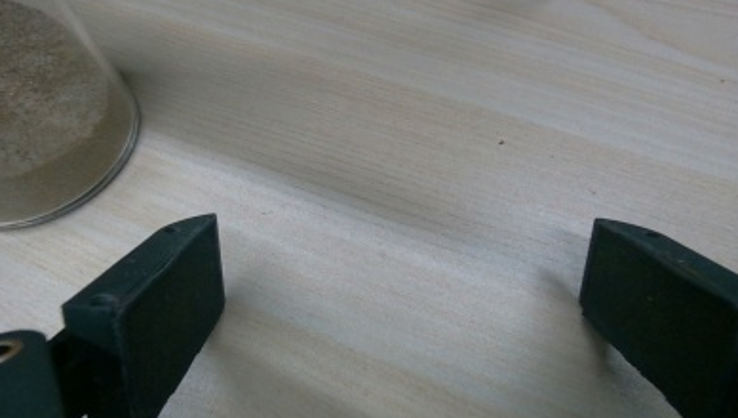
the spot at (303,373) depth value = 92 millimetres.
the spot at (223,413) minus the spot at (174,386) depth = 21 millimetres.
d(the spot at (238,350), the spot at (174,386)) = 27 millimetres.
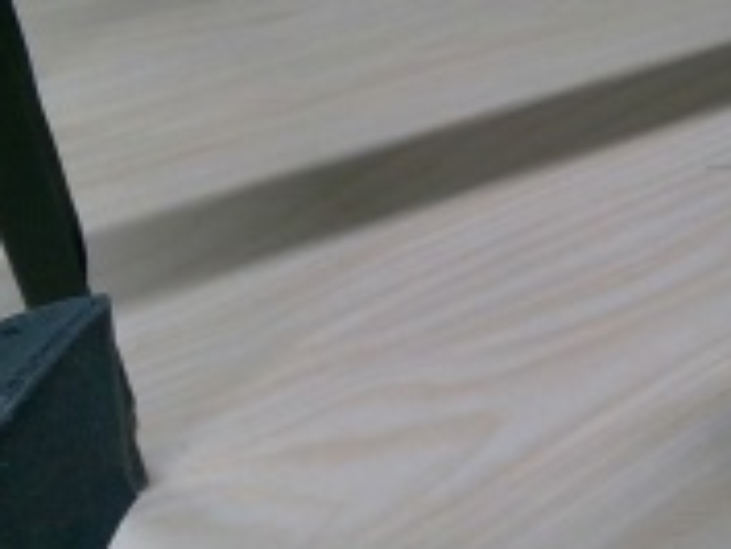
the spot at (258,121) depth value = 380 millimetres.
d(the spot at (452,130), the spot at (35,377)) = 313 millimetres.
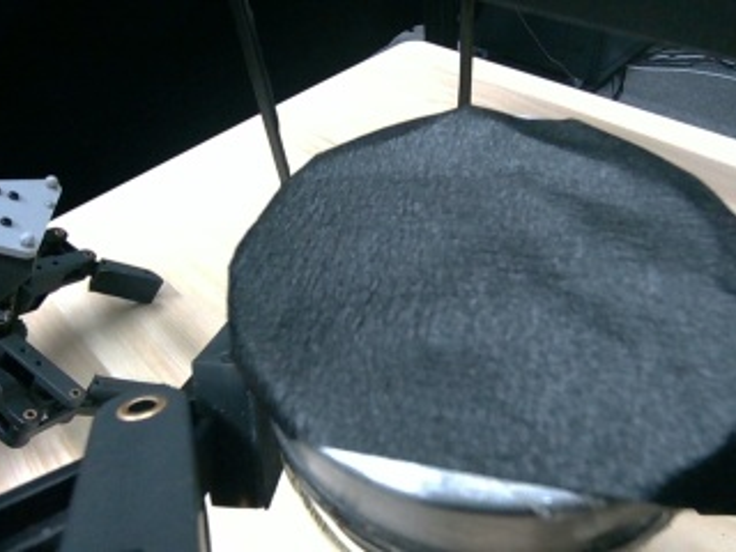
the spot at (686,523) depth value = 222 millimetres.
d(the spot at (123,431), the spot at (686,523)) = 256 millimetres.
